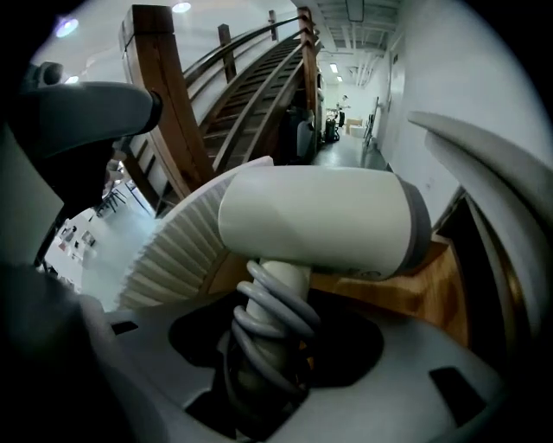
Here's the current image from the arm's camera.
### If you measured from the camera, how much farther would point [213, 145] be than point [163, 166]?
0.79 meters

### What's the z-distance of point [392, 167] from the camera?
1.39 meters

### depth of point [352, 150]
2.18 meters

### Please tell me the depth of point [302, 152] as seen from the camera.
1.58 meters

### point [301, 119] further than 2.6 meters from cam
No

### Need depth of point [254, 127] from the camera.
1.03 meters

